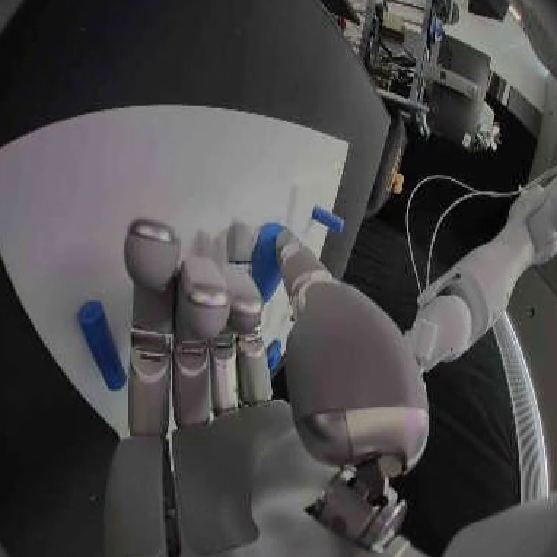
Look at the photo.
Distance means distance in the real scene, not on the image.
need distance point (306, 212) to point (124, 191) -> 20.0 cm
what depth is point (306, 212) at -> 23.7 cm
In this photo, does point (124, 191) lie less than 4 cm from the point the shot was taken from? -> no
